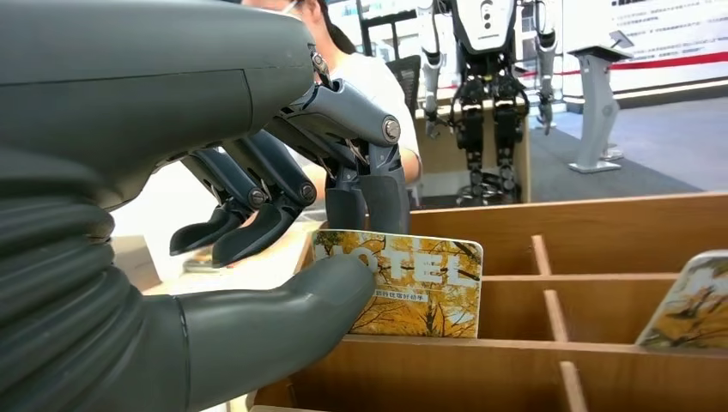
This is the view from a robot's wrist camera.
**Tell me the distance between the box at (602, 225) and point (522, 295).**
4.6 centimeters

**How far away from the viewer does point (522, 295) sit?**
13.7 centimeters

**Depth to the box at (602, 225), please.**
14.7 centimeters

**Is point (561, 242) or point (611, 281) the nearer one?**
point (611, 281)

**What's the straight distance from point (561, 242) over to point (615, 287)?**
3.0 centimeters

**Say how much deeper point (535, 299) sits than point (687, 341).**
3.1 centimeters

